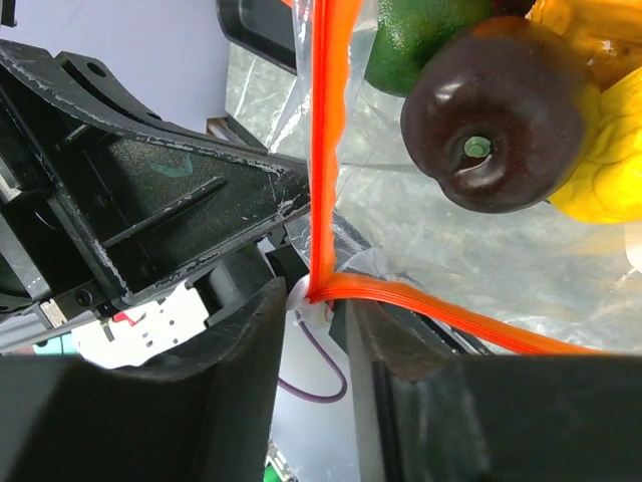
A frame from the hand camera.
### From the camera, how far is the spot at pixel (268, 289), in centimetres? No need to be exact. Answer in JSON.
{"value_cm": 13}

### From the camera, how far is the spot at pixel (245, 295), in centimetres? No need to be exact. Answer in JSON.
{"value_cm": 37}

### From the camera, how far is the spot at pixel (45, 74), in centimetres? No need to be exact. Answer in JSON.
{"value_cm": 14}

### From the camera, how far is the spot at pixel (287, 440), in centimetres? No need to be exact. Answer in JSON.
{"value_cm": 72}

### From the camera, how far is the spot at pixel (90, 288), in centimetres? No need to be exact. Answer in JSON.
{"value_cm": 14}

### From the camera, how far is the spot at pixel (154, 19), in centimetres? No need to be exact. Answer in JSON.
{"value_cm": 47}

